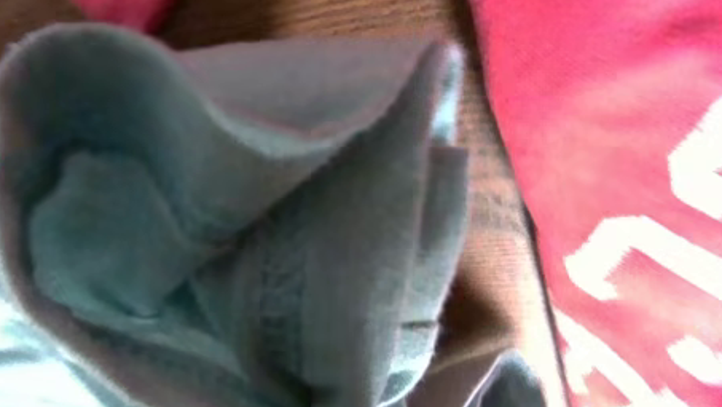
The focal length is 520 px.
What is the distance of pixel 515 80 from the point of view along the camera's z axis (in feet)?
0.355

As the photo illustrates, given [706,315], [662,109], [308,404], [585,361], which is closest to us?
[308,404]

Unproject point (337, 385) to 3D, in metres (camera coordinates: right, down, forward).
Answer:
(-0.004, 0.031, 0.088)

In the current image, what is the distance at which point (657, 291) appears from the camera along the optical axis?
12.8 cm

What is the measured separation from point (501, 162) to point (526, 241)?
25 mm

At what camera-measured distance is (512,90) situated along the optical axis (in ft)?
0.359

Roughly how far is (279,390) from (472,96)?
82 mm

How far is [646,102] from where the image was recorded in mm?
104

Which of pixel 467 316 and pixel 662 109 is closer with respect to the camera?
pixel 662 109

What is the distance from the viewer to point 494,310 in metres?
0.161

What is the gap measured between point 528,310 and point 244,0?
0.117 metres

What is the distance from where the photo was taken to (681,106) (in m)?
0.102

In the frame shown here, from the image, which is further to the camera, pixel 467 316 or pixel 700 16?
pixel 467 316

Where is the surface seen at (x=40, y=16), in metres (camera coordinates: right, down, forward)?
(-0.085, -0.050, 0.130)

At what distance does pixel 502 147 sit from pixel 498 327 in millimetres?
60

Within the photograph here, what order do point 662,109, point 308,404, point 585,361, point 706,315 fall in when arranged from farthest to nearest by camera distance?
1. point 585,361
2. point 706,315
3. point 662,109
4. point 308,404

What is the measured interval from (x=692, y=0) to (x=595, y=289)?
7.0 cm

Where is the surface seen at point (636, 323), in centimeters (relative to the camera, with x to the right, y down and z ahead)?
(6.9, 3.0, 13.6)

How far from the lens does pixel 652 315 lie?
132 millimetres

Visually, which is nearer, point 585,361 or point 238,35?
point 238,35

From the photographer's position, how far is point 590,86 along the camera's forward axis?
10.4 centimetres

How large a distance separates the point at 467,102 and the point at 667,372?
0.282 feet

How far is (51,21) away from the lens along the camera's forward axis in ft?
0.429
